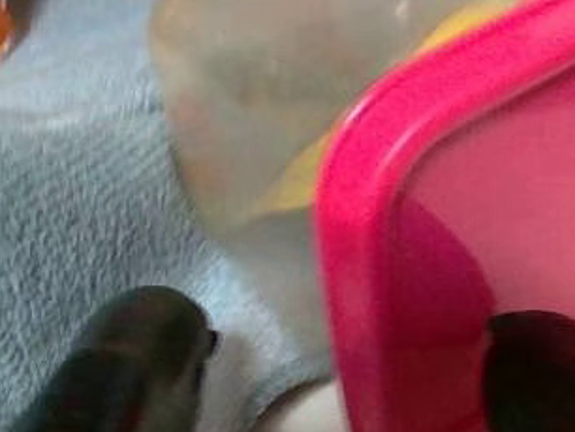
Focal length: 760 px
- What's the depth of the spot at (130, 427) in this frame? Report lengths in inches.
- ~2.8 inches
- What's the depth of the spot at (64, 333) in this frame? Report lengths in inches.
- ~4.7 inches
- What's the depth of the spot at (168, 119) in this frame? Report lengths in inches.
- ~6.3 inches
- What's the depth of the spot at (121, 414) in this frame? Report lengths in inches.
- ~2.9 inches
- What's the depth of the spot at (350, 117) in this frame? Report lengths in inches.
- ~3.5 inches
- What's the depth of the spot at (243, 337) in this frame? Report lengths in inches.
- ~5.2 inches
